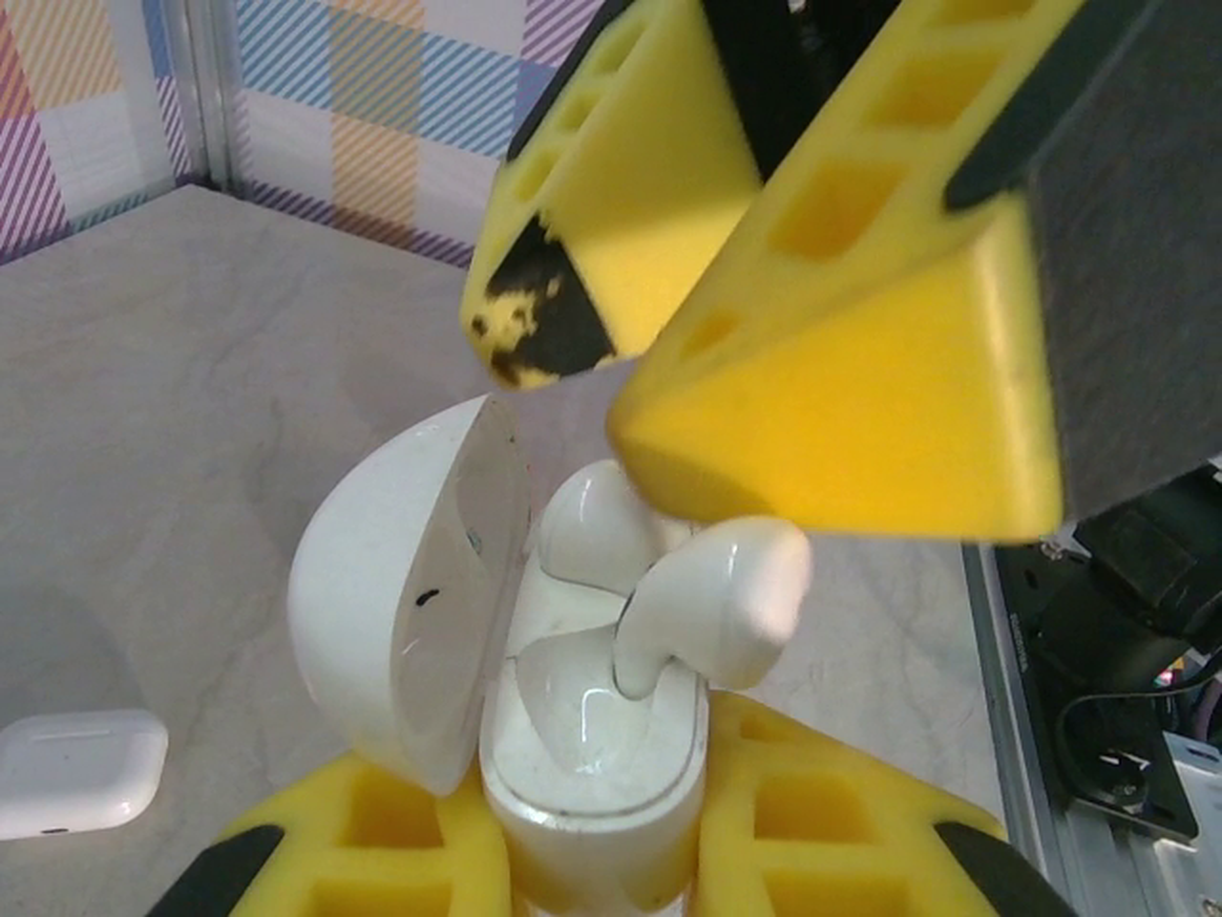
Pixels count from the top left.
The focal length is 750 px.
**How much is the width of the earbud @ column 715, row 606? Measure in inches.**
0.7 in.

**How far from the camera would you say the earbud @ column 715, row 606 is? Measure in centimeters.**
6.3 cm.

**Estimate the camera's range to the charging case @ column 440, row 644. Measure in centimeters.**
7.1 cm.

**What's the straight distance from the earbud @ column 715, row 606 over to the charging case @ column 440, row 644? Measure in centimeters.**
2.7 cm.

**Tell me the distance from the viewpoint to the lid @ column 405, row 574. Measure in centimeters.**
6.7 cm.

